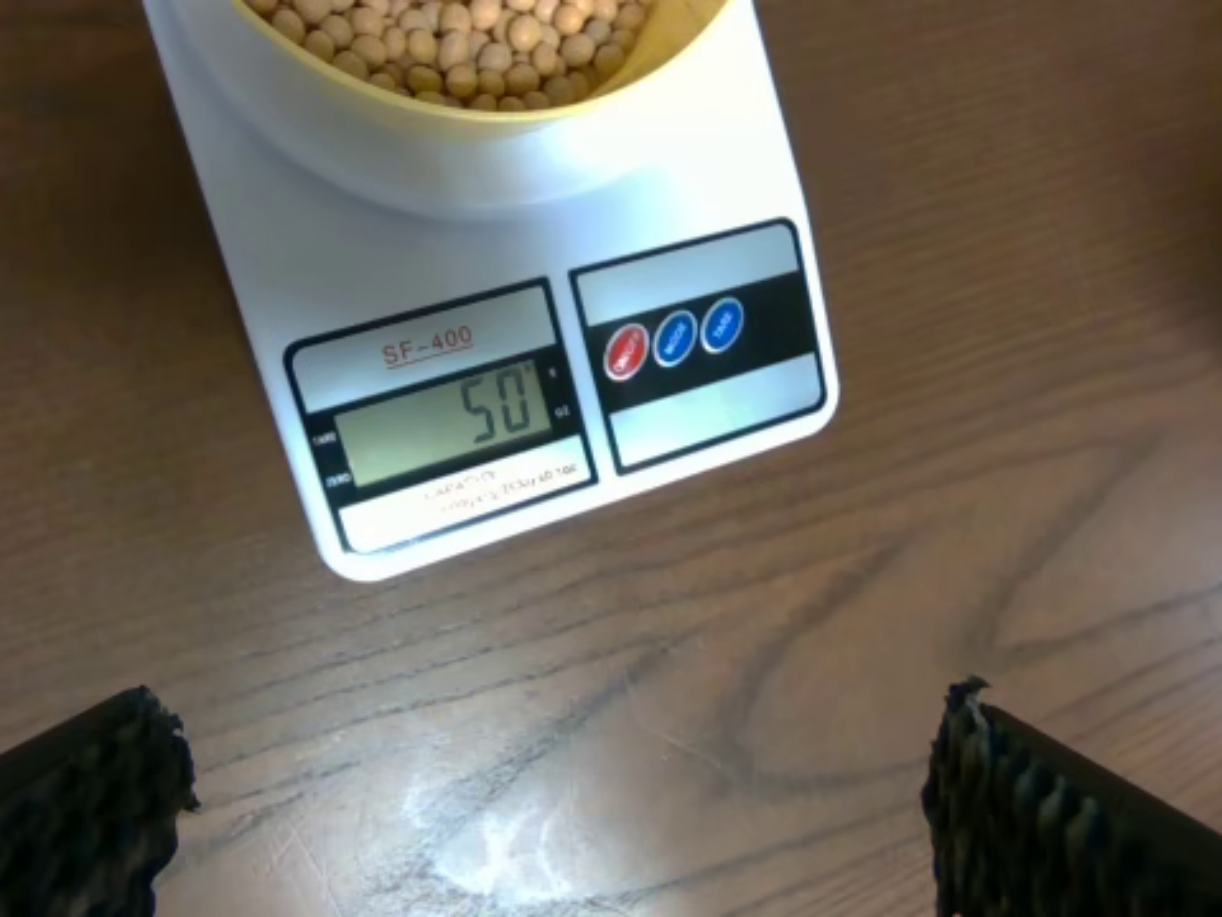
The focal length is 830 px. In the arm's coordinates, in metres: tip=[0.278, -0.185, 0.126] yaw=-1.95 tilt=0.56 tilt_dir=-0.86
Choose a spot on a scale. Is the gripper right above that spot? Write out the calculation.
Scale: at (449, 362)
Spot straight below the gripper: (422, 598)
Gap right in the image ≈ 0.002 m
Gap up in the image ≈ 0.061 m
Image right, in the arm's axes = (cos(yaw), sin(yaw)) = (cos(-1.95), sin(-1.95)) = (-0.370, -0.929)
Image up, in the arm's axes = (-sin(yaw), cos(yaw)) = (0.929, -0.370)
Move = gap right × image right + gap up × image up = 0.002 × (-0.370, -0.929) + 0.061 × (0.929, -0.370) = (0.056, -0.024) m
New position = tip + move = (0.278, -0.185) + (0.056, -0.024) = (0.334, -0.209) m
Length of the move = √(0.056² + (-0.024)²) = 0.061 m
Lined up (within 0.02 m)? 0.061 ≥ 0.02, so no
